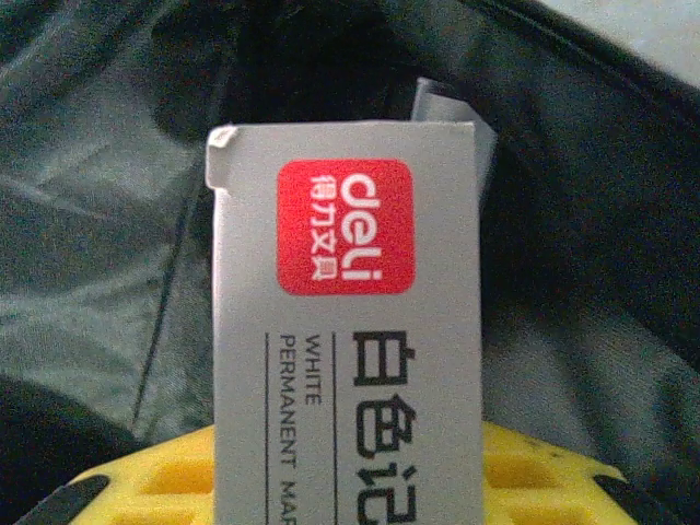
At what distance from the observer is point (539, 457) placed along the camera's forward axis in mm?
69

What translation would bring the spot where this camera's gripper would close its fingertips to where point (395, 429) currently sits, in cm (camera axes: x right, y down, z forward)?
(0.5, -1.5, -4.0)

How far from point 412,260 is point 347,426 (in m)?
0.022

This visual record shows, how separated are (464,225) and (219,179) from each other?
0.031 m

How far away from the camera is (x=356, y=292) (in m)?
0.053

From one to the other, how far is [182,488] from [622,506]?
0.066 meters

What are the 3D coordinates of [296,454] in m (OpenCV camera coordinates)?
(-0.007, 0.023, 0.052)

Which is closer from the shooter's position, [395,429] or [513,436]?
[395,429]

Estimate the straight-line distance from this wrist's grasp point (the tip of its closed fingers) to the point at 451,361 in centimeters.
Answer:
4.7

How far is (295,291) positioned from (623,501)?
0.052 meters

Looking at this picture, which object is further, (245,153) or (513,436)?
(513,436)

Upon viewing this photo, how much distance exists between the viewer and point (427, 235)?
0.178ft

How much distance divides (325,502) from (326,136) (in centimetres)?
4.5

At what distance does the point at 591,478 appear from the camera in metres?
0.062

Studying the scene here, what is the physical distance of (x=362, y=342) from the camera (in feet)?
0.175

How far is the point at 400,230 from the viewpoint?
5.4 centimetres

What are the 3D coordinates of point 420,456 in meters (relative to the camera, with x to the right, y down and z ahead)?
(0.009, 0.023, 0.053)

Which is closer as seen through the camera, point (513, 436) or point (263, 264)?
point (263, 264)

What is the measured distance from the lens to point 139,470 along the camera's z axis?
0.216 ft

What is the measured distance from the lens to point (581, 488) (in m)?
0.060

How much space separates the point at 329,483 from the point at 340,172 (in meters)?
0.039

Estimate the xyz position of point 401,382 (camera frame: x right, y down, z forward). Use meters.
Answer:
(0.006, 0.014, 0.053)

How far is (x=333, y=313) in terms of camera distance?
5.3cm
